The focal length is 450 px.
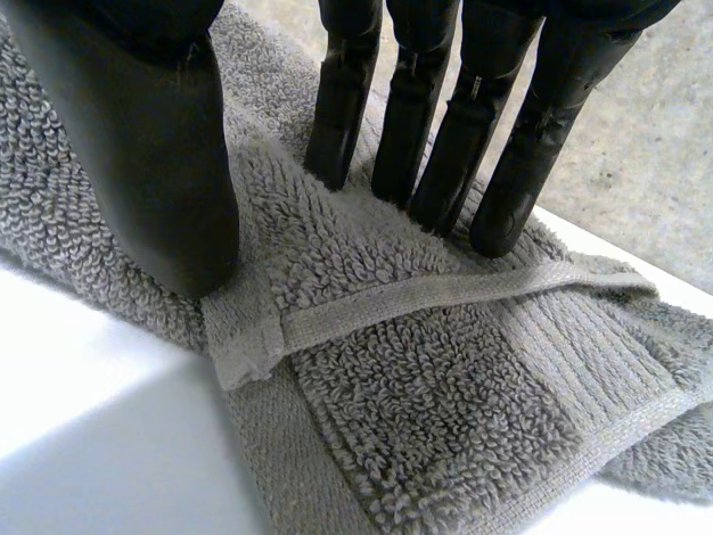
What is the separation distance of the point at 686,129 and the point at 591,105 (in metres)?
0.111

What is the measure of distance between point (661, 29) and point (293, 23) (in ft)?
1.793

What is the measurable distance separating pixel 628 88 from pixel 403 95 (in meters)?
0.574

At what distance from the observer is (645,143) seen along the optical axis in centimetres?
56.7

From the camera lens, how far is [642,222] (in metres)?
0.586

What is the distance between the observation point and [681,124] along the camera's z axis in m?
0.545

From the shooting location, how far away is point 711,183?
54.4 cm

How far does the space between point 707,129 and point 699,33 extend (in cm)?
11.0

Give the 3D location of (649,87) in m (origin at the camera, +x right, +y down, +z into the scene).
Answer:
(0.364, -0.224, 0.552)

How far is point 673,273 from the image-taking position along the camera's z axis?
580 millimetres

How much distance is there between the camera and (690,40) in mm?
524

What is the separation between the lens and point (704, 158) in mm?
542

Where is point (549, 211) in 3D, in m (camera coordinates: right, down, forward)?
(0.274, -0.080, 0.637)

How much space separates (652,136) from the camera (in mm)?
562
